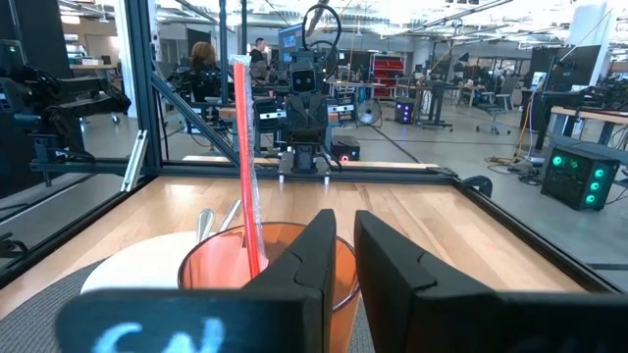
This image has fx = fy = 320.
### What's the offset between my fingertips and the red straw, per axis of my own frame?
[a] 0.058 m right / 0.049 m up / 0.119 m forward [b] 0.058 m left / 0.049 m up / 0.119 m forward [c] 0.058 m left / 0.049 m down / 0.119 m forward [d] 0.058 m right / 0.049 m down / 0.119 m forward
[b]

